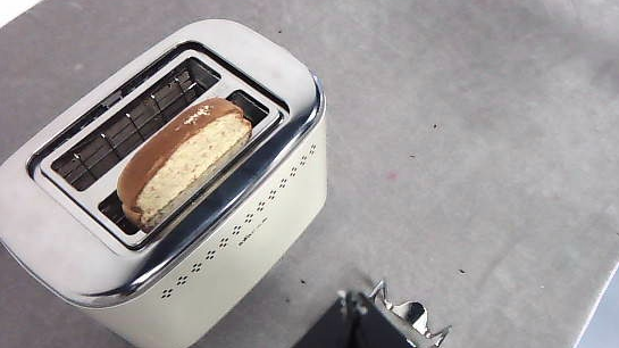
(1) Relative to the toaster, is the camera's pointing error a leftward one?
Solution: no
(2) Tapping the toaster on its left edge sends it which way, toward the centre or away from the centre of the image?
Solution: toward the centre
